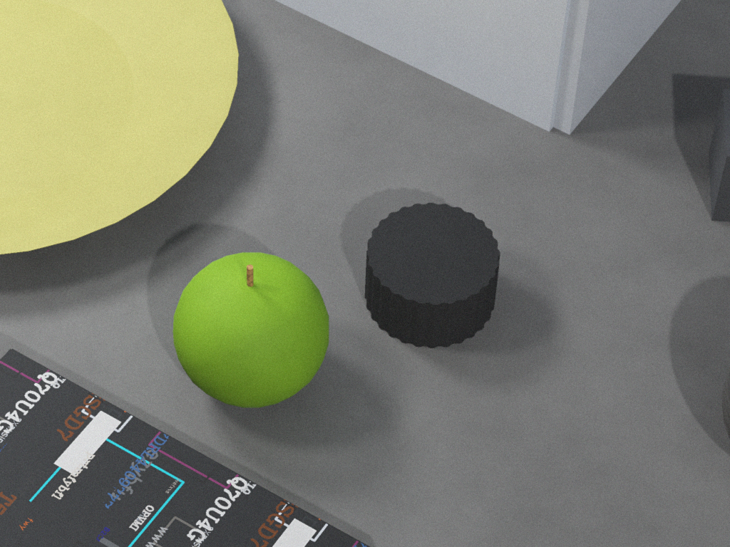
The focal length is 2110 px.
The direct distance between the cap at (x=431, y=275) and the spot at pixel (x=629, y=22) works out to 0.169 m.
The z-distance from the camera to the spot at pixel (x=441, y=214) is 0.855 m.
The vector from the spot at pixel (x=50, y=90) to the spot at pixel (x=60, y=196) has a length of 0.067 m.
